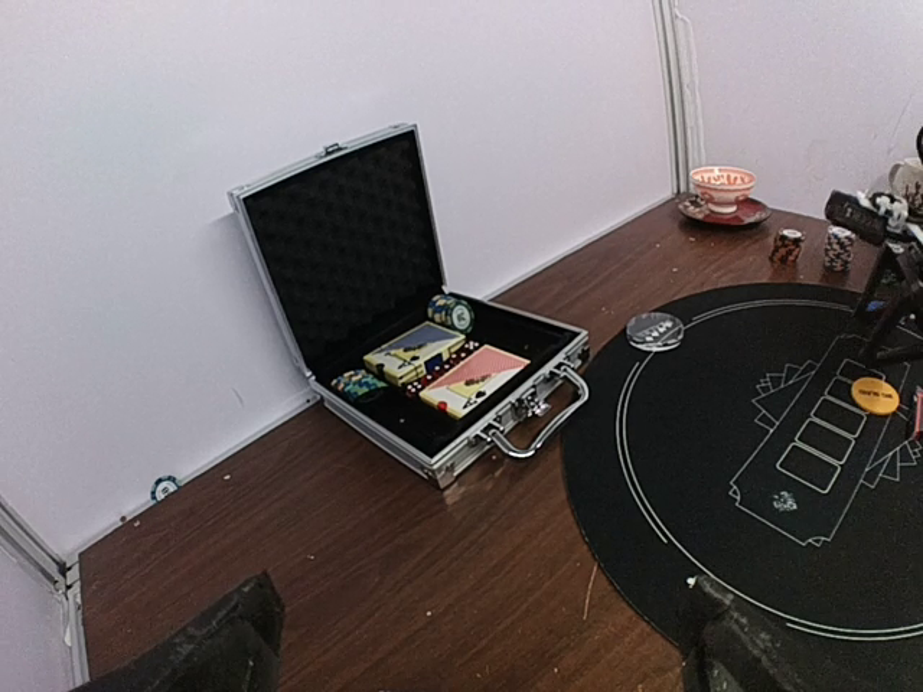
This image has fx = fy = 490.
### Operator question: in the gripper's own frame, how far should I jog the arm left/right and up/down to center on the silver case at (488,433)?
0.8 cm right; 12.2 cm down.

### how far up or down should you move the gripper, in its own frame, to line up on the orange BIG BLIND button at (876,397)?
7.8 cm down.

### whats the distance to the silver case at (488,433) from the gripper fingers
~28.7 cm.

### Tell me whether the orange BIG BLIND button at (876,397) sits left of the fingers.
No.

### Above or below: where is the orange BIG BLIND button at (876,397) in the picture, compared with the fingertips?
Above.

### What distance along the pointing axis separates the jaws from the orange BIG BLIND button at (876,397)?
~22.6 cm.

